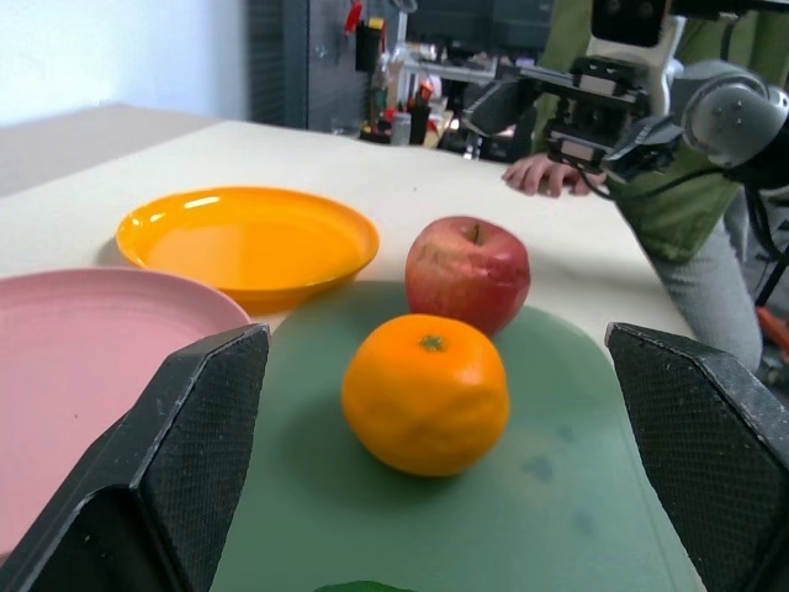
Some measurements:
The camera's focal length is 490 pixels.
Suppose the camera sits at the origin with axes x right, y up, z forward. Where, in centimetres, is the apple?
(4.1, 1.7, 27.7)
